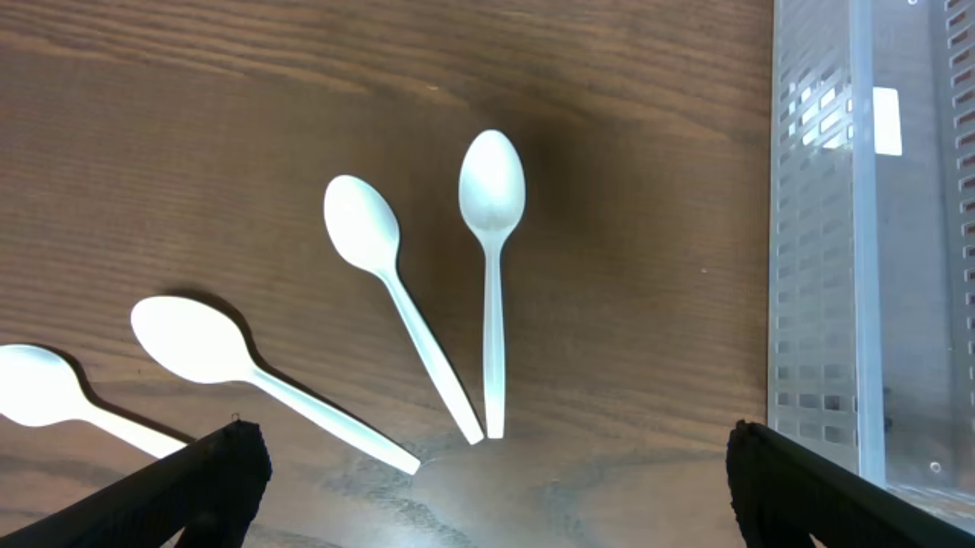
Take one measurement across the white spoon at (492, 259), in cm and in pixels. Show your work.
Real size: about 17.0 cm
Opposite edges: (492, 130), (492, 437)
Size in the image = 437 - 130 = 307 px
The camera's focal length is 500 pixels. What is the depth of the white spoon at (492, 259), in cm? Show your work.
Depth = focal length * real size / size in the image = 500 * 17.0 / 307 = 27.7 cm
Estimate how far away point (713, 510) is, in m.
0.26
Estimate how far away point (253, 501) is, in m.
0.09
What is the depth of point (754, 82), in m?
0.31
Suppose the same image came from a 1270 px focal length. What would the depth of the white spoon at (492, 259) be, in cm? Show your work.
Depth = focal length * real size / size in the image = 1270 * 17.0 / 307 = 70.3 cm
